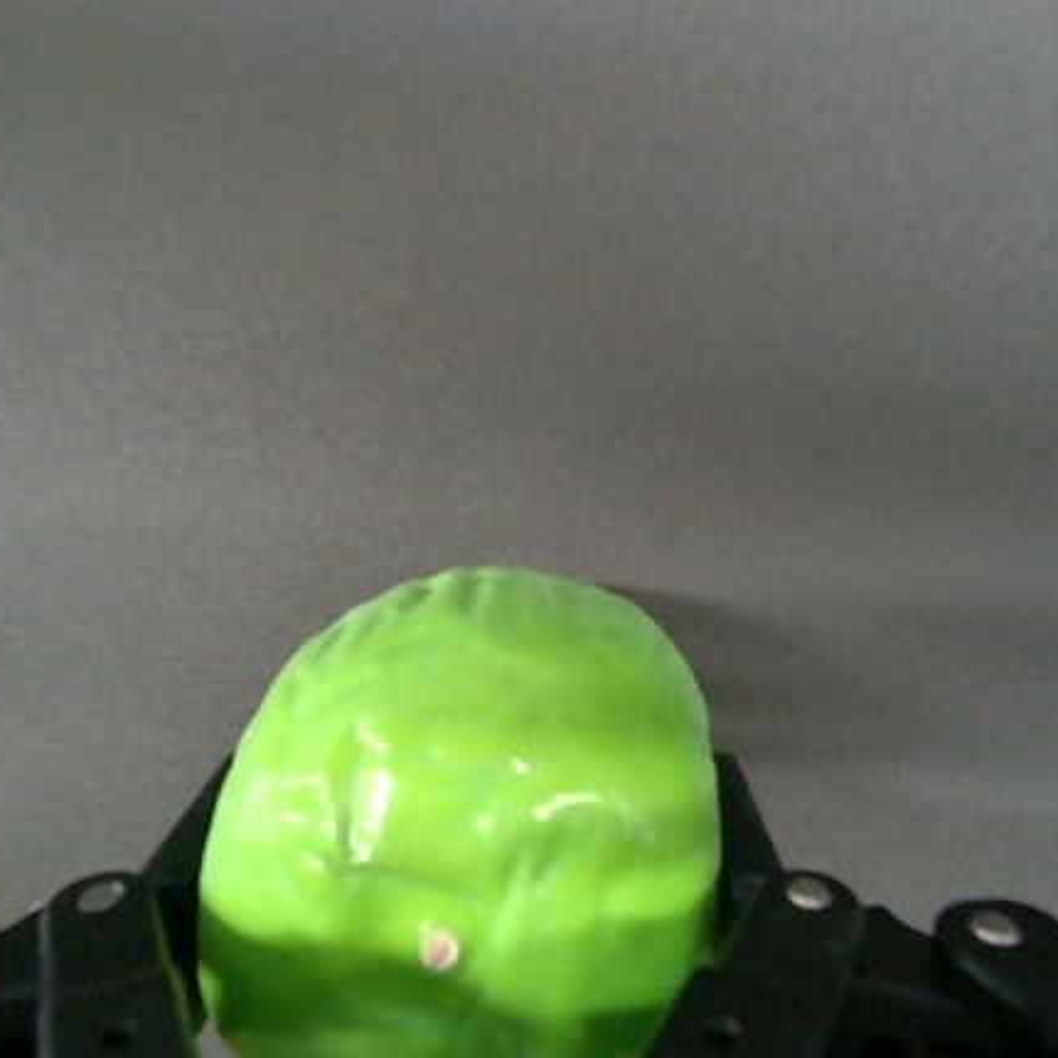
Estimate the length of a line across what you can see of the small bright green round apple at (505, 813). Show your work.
Real span ≈ 6.1 cm
Edges: (215, 813), (717, 813)
Span in pixels = 717 − 215 = 502 px
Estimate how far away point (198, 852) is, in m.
0.124
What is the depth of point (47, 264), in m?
0.186
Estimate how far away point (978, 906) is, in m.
0.107
